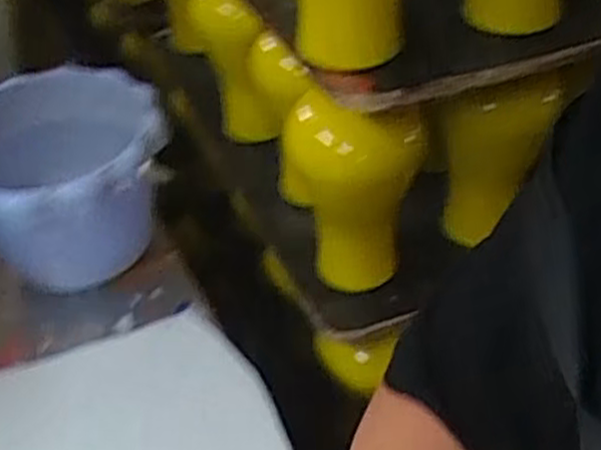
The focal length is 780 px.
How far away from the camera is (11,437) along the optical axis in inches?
19.02

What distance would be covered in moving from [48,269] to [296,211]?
0.267m

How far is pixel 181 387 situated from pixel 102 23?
2.718 feet

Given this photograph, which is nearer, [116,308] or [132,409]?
[132,409]

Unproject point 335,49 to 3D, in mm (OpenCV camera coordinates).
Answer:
(33, -167, 742)

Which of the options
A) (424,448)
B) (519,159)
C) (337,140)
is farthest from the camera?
(519,159)

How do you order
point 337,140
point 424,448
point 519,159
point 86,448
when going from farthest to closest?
point 519,159 → point 337,140 → point 86,448 → point 424,448

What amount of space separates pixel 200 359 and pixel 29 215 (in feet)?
0.466

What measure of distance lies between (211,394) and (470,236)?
0.293 metres

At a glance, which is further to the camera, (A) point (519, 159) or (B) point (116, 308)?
(A) point (519, 159)

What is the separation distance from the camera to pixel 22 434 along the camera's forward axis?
0.485 metres

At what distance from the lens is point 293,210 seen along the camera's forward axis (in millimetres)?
759

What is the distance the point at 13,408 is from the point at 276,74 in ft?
1.063

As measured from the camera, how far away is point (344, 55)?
766 mm

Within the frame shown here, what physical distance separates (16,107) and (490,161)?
14.50 inches

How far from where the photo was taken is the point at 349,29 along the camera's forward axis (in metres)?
0.721

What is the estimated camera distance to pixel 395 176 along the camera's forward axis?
589 mm

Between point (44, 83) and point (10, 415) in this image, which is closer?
point (10, 415)

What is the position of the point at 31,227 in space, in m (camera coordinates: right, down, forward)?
(-0.170, 0.002, 0.504)

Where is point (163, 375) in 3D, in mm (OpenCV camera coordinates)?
(-88, 97, 511)

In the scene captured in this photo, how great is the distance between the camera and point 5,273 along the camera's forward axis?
60.5 cm

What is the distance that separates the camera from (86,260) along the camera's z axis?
0.560m

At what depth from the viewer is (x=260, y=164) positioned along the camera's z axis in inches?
34.14
